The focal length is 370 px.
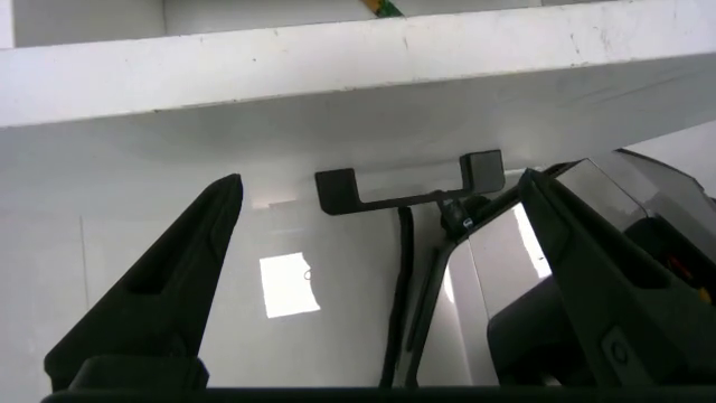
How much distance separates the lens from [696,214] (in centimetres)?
44.8

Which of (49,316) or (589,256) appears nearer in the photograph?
(589,256)

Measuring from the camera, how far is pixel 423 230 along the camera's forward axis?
60.8 centimetres

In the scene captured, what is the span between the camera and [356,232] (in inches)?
24.76

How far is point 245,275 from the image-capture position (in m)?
0.599

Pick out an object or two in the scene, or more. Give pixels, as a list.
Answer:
- handle [388,203]

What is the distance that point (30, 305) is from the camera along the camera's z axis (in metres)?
0.556

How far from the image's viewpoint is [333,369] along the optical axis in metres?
0.592

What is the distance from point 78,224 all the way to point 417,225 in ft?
1.767

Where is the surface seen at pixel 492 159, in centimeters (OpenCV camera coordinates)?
(7.3, -2.6, 20.3)

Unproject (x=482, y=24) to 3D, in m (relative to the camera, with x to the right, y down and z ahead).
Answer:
(0.036, -0.054, 0.108)

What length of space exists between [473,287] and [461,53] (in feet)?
1.120

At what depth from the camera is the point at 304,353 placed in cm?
59.1

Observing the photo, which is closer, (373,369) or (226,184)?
(226,184)

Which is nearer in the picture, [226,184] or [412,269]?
[226,184]

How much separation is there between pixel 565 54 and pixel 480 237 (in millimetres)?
328

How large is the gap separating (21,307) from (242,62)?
0.680m

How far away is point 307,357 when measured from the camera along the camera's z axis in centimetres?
59.0
